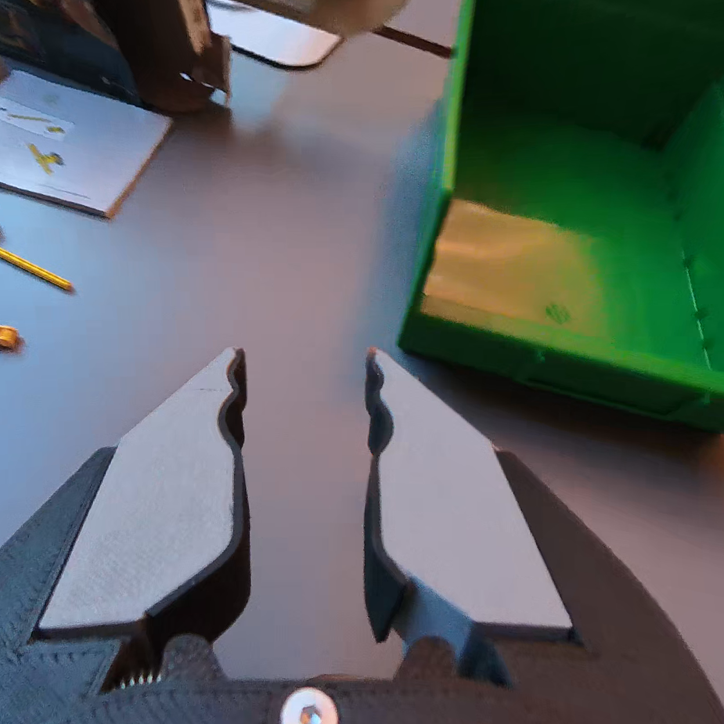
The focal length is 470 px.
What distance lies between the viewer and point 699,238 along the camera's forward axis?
0.35 meters

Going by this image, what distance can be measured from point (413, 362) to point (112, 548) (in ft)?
0.69

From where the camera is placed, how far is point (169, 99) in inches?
13.38

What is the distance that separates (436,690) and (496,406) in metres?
0.22

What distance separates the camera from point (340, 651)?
17.9cm

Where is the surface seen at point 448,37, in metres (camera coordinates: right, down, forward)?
(0.074, -0.295, 0.472)

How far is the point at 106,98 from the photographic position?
12.73 inches

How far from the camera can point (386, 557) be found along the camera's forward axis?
7.1cm

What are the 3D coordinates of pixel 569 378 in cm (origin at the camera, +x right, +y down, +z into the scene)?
(9.6, 1.0, 23.5)

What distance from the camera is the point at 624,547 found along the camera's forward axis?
0.764ft

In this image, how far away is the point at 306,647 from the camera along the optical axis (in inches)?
6.95

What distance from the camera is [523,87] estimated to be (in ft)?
1.34

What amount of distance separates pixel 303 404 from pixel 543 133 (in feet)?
1.04

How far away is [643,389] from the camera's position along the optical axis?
23.4 centimetres

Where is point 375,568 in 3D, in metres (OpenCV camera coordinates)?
(0.002, 0.033, 0.072)
